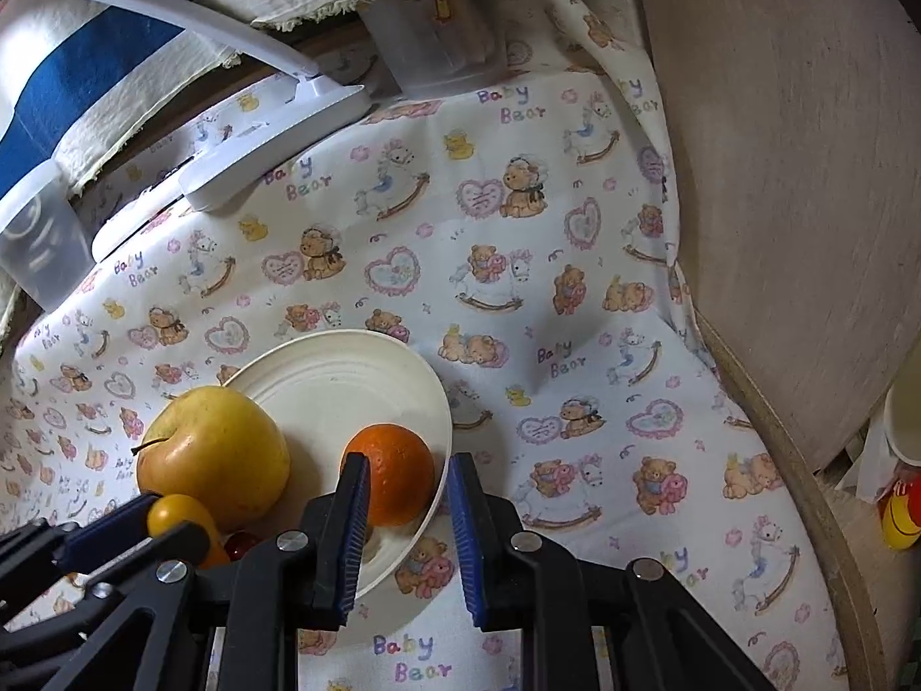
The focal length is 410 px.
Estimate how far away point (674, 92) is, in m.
0.156
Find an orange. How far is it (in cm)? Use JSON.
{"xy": [400, 457], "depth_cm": 17.6}
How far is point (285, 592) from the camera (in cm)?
6.6
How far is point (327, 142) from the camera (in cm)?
20.6
